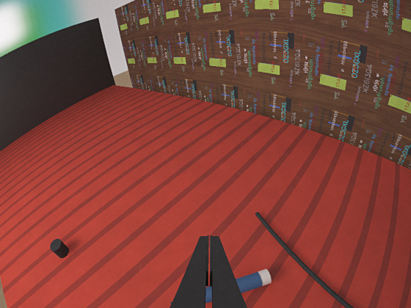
the point at (355, 131) z distance from camera: 47.6 cm
the cap at pixel (60, 247) observed depth: 25.0 cm
depth offset the point at (275, 117) relative to the point at (49, 224): 32.5 cm
depth to the point at (391, 63): 32.9 cm
farther one between the point at (197, 40) and the point at (241, 143): The point at (197, 40)
the point at (375, 52) camera distance: 34.6 cm
line length the cap at pixel (60, 247) to the point at (197, 40): 70.3 cm
the point at (241, 143) distance from the point at (375, 52): 38.3 cm
